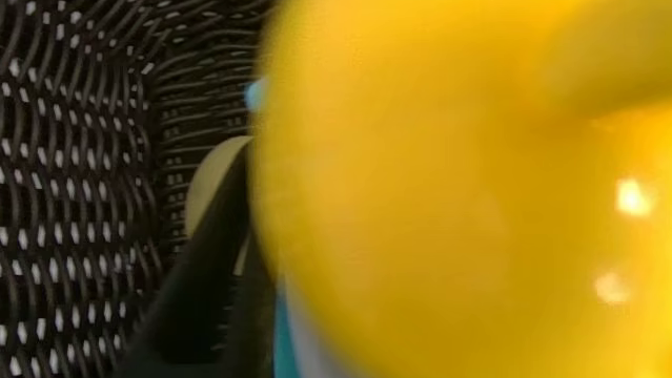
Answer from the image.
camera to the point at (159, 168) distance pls 21.4 cm
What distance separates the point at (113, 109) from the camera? 20.6 cm
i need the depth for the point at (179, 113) 21.7 cm
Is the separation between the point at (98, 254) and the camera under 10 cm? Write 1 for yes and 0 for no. 0
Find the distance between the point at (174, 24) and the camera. 21.8 cm
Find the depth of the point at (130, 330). 19.4 cm
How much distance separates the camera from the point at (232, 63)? 21.9 cm
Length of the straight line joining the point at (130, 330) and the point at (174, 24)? 9.6 cm
